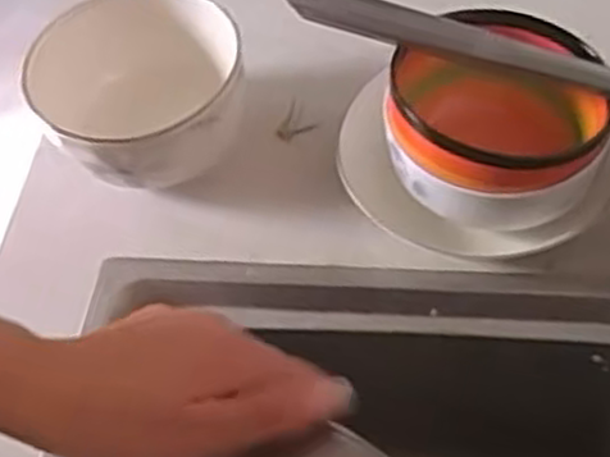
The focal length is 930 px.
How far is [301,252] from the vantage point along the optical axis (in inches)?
21.98

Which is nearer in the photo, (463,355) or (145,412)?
(145,412)

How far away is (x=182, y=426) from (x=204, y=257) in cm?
19.9

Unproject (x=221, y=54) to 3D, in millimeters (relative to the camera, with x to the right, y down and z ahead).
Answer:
(-53, -111, 605)

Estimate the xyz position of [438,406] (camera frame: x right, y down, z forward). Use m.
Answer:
(0.087, 0.117, 0.603)

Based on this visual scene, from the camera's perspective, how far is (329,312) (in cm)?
54.3

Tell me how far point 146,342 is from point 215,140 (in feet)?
0.675

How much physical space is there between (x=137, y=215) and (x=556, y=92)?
26.1 centimetres

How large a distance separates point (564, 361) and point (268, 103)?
0.861 feet

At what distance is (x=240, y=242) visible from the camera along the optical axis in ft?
1.862

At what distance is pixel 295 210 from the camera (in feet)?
1.913

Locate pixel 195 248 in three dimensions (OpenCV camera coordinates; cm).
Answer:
(-6.5, 1.2, 56.7)

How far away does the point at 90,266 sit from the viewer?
57.7 cm

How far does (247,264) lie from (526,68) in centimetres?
19.5

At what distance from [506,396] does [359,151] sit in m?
0.185

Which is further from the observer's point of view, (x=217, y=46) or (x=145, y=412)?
(x=217, y=46)

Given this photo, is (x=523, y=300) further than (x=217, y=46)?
No

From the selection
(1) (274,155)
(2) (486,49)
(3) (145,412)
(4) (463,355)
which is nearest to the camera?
(3) (145,412)

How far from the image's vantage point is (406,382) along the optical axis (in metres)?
0.588

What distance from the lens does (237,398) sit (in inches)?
14.87

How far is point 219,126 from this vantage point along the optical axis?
566mm

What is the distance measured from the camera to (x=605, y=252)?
52.9 centimetres

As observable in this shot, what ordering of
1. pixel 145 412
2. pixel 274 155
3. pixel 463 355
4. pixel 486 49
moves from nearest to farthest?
pixel 145 412 → pixel 486 49 → pixel 463 355 → pixel 274 155
